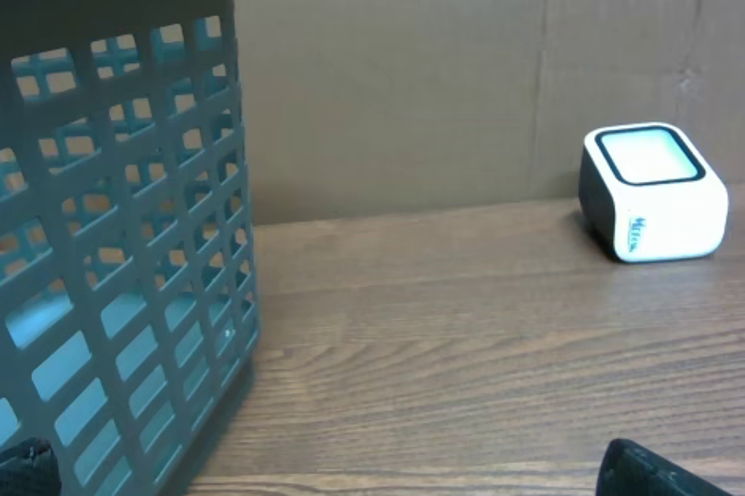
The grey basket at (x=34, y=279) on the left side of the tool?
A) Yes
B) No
A)
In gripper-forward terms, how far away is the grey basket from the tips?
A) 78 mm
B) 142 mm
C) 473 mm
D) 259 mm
A)
